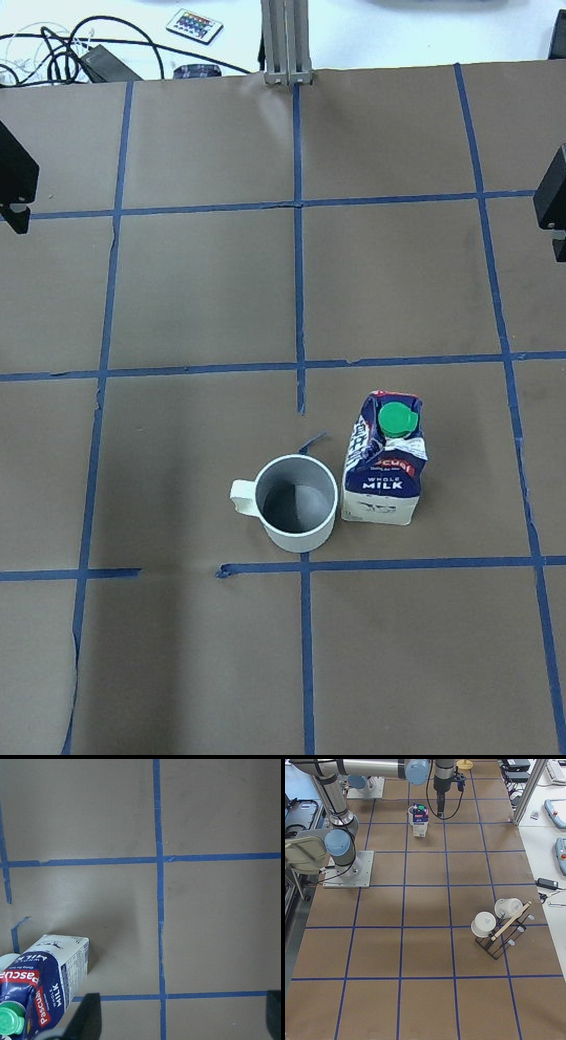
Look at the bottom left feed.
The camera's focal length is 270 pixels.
In the photo, does the milk located at (38,984) appear to the left of the hand?
a: No
b: Yes
b: Yes
Determine if the end effector, advanced 50 millimeters along its pointing direction, would still be short of the milk located at (38,984).
a: Yes
b: No
a: Yes
